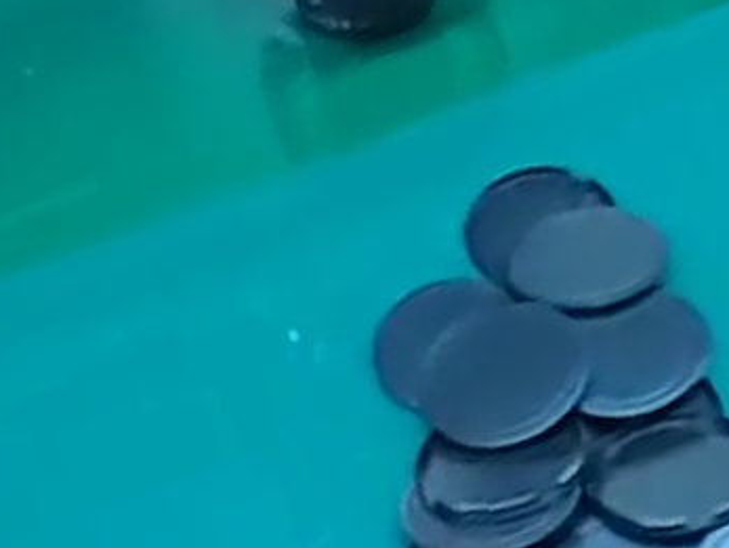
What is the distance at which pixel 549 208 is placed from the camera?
21.10 inches

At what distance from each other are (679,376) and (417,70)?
0.820 feet

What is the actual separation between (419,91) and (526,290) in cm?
20.0

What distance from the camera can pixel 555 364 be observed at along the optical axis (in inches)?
18.99

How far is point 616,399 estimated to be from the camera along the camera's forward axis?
1.531 ft

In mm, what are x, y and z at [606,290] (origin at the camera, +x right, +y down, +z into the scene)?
(75, 5, 497)

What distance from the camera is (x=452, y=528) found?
44.8 cm

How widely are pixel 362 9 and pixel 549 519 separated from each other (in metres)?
0.243

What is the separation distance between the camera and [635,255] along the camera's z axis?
50.5 cm

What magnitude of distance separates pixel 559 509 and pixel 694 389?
0.062 meters

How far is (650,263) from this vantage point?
19.79 inches

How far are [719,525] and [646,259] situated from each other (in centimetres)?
10.9

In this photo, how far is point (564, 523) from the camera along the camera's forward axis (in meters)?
0.442

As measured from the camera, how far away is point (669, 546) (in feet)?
1.408

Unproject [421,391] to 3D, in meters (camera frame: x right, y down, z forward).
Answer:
(0.017, 0.036, 0.487)

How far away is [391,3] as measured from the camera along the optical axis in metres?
0.611

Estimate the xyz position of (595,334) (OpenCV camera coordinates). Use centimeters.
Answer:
(7.0, 1.8, 48.4)
